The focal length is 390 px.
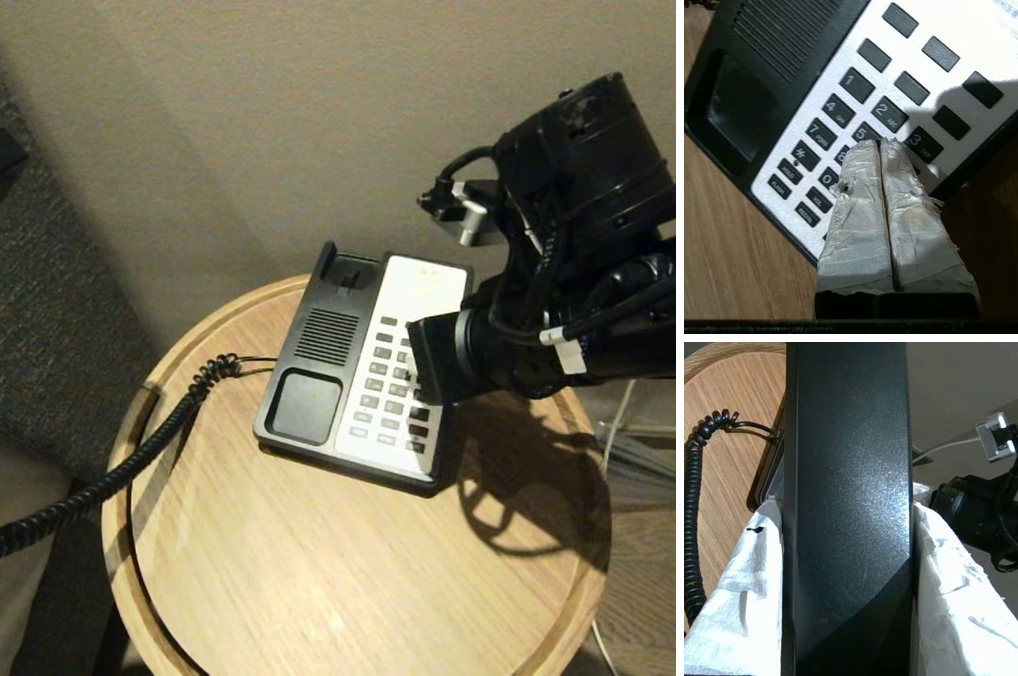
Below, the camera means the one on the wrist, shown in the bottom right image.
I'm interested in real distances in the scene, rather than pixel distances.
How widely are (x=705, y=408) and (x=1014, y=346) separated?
17.41 inches

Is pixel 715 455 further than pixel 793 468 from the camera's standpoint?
Yes

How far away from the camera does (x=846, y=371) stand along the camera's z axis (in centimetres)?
10.7

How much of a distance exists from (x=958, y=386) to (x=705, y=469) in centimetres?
47.3

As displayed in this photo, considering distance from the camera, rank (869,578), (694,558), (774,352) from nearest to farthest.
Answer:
(869,578)
(694,558)
(774,352)

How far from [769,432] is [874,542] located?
36.0 cm

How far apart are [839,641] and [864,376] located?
0.070 metres

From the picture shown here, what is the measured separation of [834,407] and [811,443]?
1.2cm

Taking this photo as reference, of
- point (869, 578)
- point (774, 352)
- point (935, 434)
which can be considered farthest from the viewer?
point (935, 434)

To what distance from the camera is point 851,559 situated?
100 mm

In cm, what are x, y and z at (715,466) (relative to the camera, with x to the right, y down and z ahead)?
(-13.6, -4.2, 38.6)

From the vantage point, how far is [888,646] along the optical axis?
3.80 inches

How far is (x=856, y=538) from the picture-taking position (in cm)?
10.1

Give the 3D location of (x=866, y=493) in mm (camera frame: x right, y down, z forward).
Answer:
(4, -4, 103)

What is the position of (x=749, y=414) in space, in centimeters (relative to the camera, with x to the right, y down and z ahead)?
(-11.1, -10.3, 42.7)

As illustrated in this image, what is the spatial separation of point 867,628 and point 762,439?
0.369 m

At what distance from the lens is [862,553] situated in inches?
3.94

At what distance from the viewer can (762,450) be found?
433mm

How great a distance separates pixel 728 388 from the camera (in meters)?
0.413

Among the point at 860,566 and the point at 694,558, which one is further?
the point at 694,558

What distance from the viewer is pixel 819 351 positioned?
10.6 centimetres

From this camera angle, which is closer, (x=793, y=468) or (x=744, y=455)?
(x=793, y=468)

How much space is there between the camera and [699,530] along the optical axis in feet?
1.183
